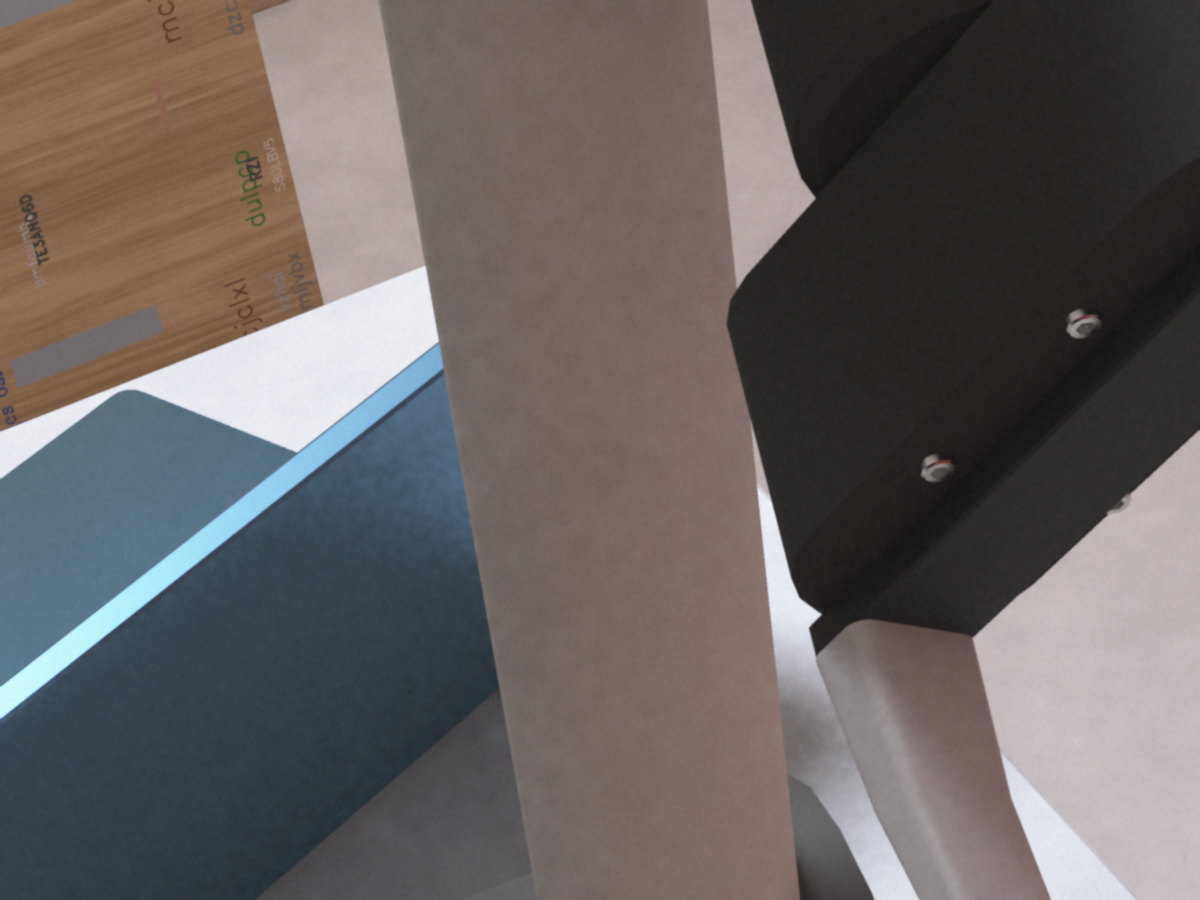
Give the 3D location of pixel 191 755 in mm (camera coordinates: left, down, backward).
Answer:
(103, 77, -1024)

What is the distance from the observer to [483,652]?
115.7 centimetres

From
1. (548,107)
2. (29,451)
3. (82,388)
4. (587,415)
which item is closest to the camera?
(548,107)

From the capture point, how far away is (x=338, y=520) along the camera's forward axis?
1007mm

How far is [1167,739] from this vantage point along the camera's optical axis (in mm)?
2258

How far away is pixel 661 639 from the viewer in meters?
0.757

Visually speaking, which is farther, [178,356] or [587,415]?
[178,356]

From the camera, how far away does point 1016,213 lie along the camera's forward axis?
53.7cm

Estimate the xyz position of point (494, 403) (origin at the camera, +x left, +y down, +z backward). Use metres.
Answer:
(0.019, -0.008, -0.719)

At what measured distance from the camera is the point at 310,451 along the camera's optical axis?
981mm

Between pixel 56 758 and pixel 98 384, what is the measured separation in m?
0.807

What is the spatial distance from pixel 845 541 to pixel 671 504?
0.170 meters

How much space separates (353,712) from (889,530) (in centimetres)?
55.0

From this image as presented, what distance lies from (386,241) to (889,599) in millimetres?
2254

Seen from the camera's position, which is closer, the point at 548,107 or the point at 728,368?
the point at 548,107

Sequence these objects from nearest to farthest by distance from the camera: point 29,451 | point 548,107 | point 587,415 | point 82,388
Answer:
point 548,107, point 587,415, point 29,451, point 82,388

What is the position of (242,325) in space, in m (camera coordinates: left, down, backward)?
(0.155, -0.054, -1.768)

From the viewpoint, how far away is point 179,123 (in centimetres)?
170.6

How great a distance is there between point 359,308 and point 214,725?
1.176 feet

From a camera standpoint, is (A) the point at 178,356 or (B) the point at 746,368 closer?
(B) the point at 746,368

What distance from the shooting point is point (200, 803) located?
1.050m

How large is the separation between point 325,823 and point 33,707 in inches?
8.72

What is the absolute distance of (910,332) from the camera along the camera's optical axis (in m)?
0.554
